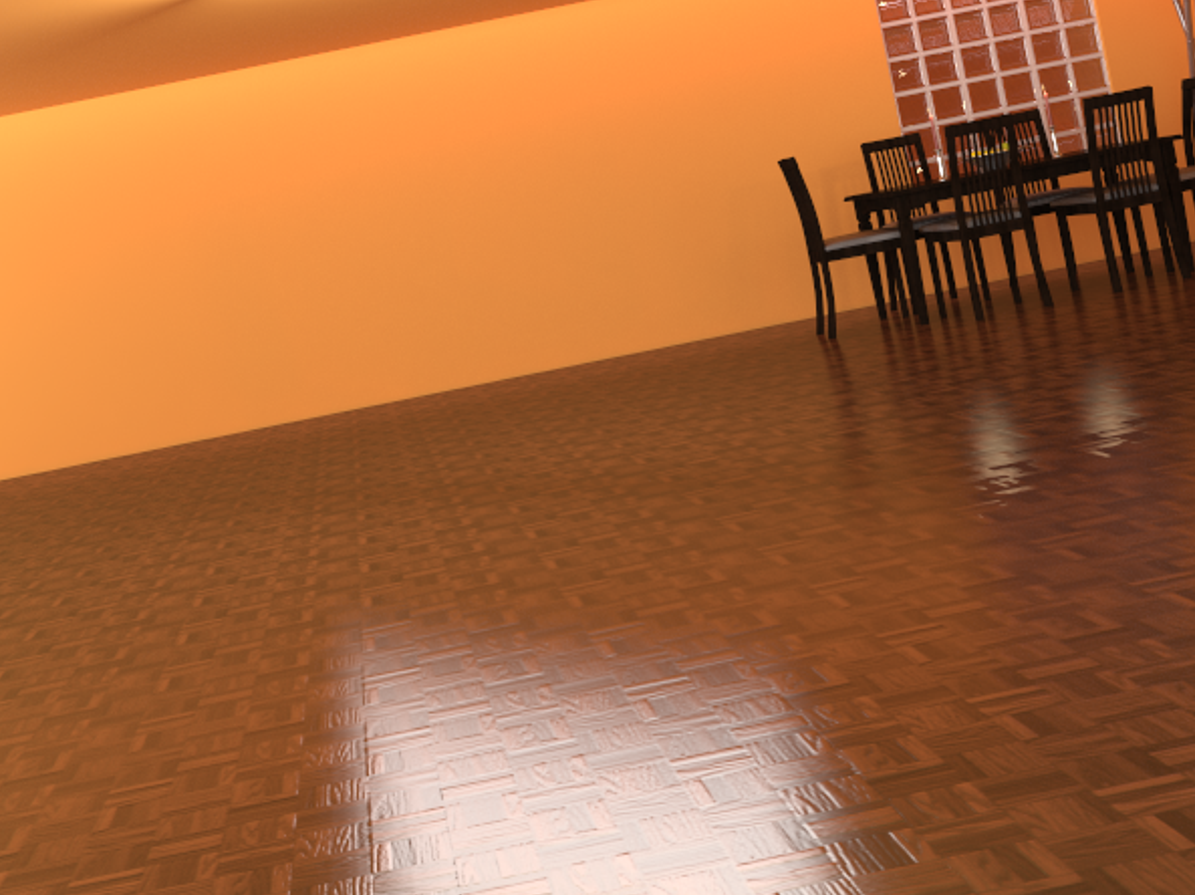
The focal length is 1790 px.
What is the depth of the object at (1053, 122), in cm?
782.6
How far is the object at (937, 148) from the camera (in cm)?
773.2
